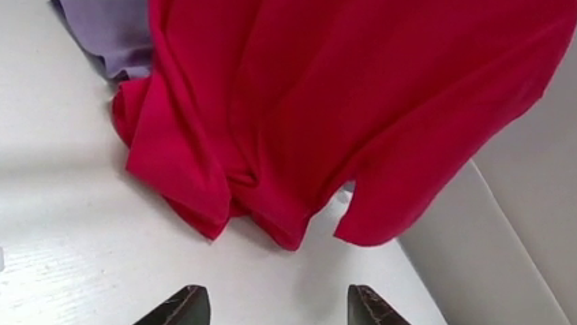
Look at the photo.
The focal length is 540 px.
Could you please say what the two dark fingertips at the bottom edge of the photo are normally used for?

They are normally used for gripping and picking up objects.

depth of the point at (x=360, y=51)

About 0.526m from the camera.

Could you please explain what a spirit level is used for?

A spirit level is used to check whether a surface is perfectly horizontal or vertical.

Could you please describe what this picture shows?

A piece of red fabric and some greyish-purple fabric are on or above a pale surface, with two dark gripper fingertips at the bottom edge.

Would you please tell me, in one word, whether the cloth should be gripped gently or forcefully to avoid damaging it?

Gently

